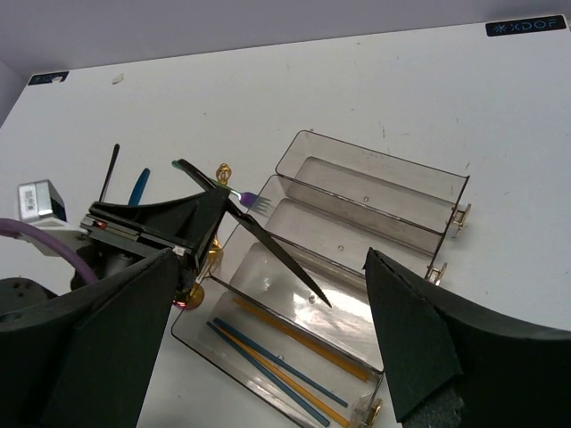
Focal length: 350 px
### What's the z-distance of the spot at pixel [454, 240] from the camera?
42.8 cm

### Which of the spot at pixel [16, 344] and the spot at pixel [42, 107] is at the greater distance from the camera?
The spot at pixel [42, 107]

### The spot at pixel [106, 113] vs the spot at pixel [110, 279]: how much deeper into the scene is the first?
59.8 cm

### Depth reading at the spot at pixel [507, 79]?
51.4 cm

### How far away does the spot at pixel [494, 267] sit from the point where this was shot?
40.3 cm

